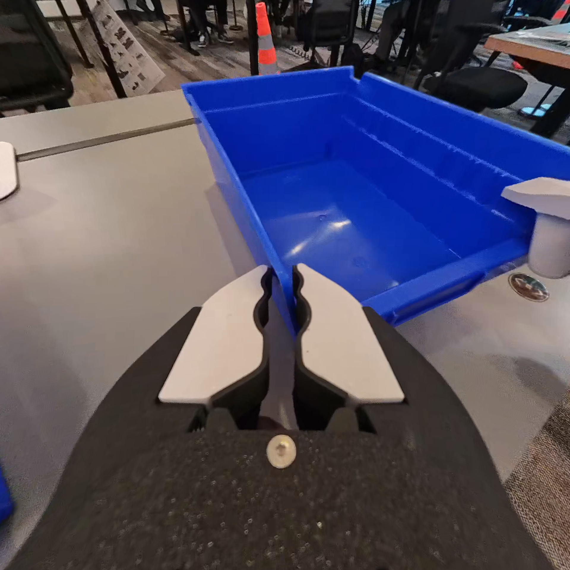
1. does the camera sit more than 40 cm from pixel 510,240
No
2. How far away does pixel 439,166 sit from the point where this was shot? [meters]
0.228 m
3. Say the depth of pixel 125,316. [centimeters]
20.5 cm
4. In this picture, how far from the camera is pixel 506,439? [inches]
6.3 in
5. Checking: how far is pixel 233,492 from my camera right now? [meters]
0.044 m
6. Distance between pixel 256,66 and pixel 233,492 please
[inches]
122.2 in
